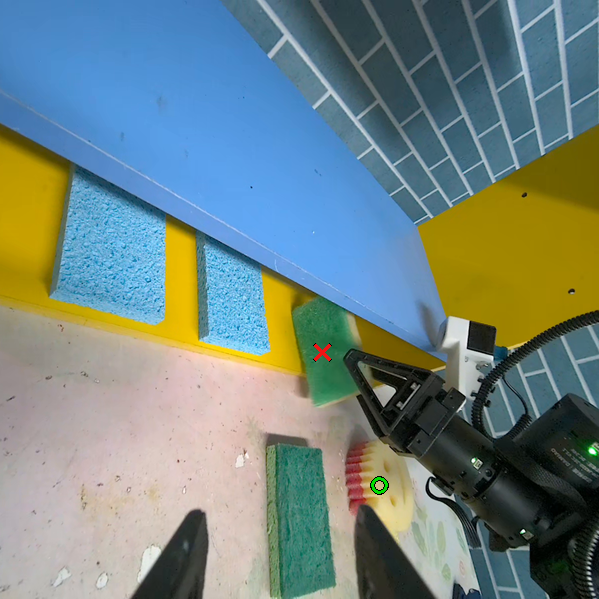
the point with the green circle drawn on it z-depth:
39.3cm.
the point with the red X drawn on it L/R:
Right.
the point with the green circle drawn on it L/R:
Right.
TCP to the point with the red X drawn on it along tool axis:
26.2cm.
